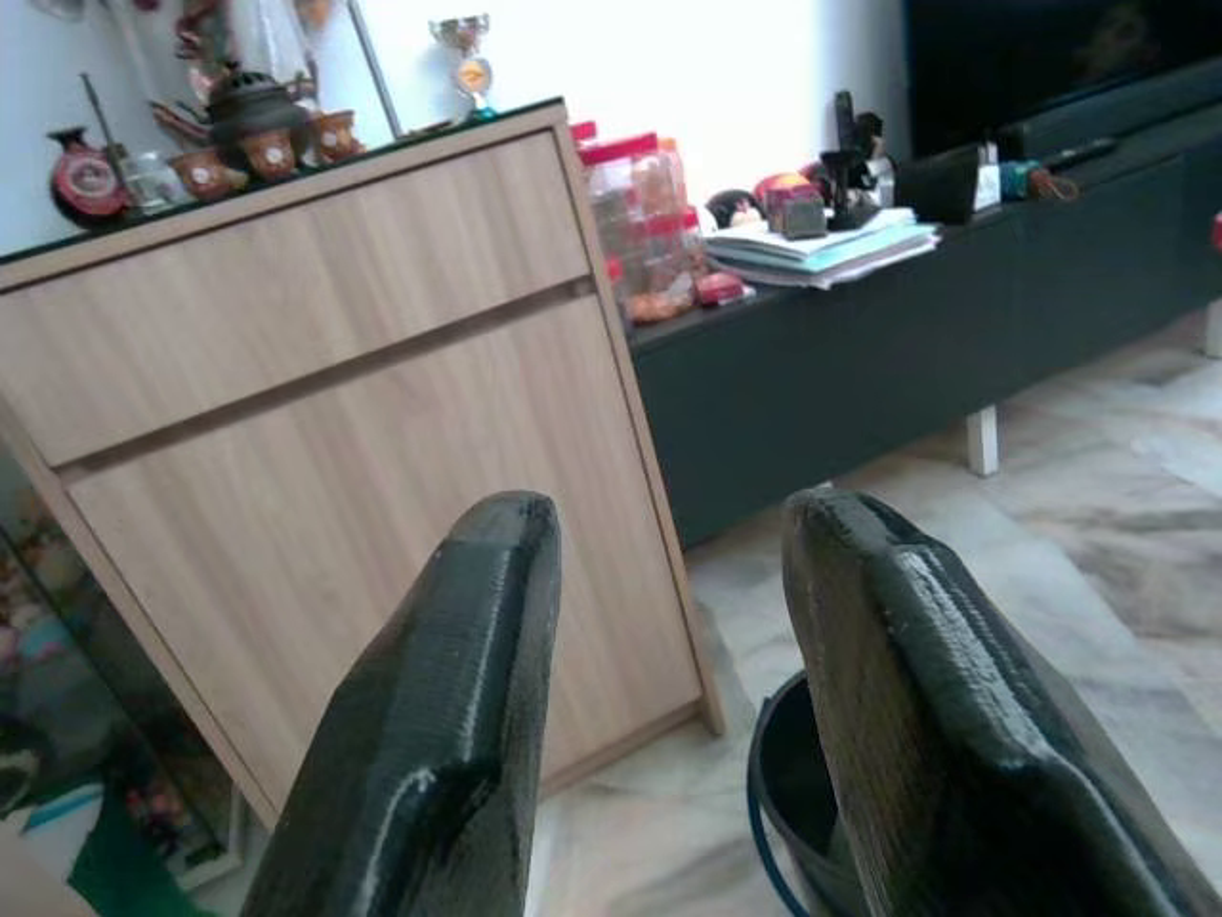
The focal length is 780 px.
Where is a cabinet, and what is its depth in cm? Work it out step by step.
Pixel: (365, 440)
Opposite edges: (96, 576), (646, 418)
Span in pixels = √((646 − 96)² + (576 − 418)²) = 572 px
True span ≈ 60.9 cm
Depth = focal length × true span / span in pixels = 780 × 60.9 / 572 = 83.0 cm
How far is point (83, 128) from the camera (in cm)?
102.0
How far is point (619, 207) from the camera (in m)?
1.113
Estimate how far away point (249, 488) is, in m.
0.813
